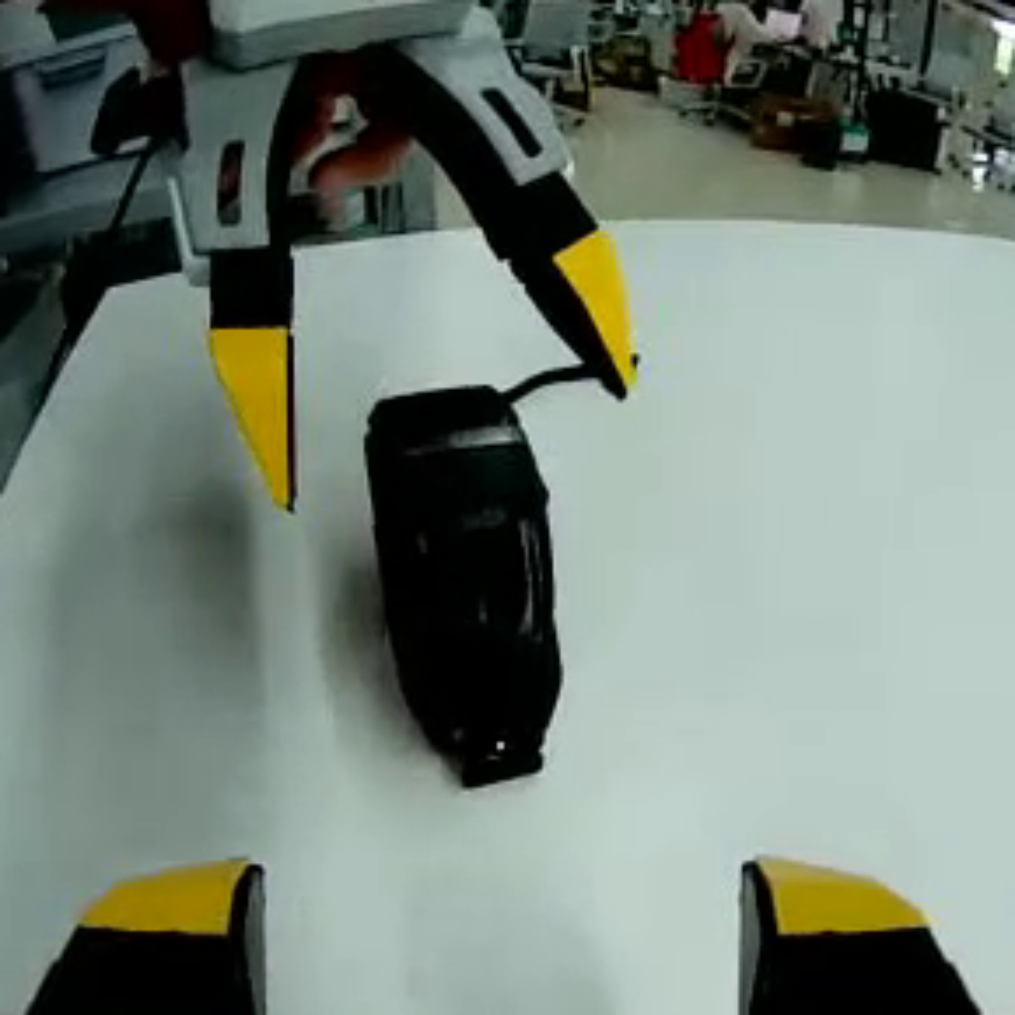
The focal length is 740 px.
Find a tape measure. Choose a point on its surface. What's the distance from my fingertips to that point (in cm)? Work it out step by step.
Where the fingertips would meet: at (531, 861), depth ≈ 12.5 cm
Tape measure: at (460, 575), depth ≈ 18.2 cm
Ahead = object depth - fingertip depth = 18.2 - 12.5 = 5.7 cm
Right of the fingertips ≈ -1.6 cm
Down from the fingertips ≈ -4.9 cm
Distance = √(ahead² + right² + down²) = √(5.7² + (-1.6)² + (-4.9)²) = 7.7 cm
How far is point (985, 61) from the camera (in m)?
3.846
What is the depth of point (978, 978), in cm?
14.7
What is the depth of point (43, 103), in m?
0.888
